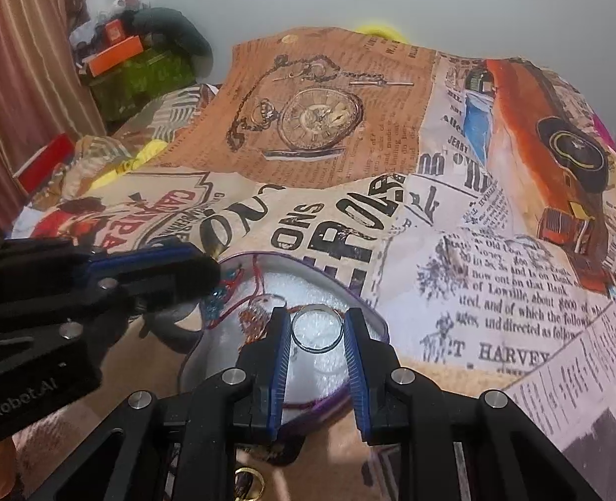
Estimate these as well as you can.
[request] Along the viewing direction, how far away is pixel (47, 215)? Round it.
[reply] Pixel (47, 215) appears at a camera distance of 28 centimetres.
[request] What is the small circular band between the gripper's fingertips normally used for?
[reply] It looks like a ring, which is normally worn on a finger as jewellery.
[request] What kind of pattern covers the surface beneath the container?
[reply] The surface is covered with a newspaper-style print of text and vintage pictures.
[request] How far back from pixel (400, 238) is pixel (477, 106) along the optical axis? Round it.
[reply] The extra depth of pixel (477, 106) over pixel (400, 238) is 22 centimetres.
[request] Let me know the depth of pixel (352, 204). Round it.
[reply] The distance between the camera and pixel (352, 204) comes out to 24 centimetres.
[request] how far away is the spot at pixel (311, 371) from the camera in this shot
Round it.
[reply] The camera sees the spot at pixel (311, 371) at a depth of 13 centimetres.
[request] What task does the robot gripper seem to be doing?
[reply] It seems to be picking up a ring from a container or putting it into one.
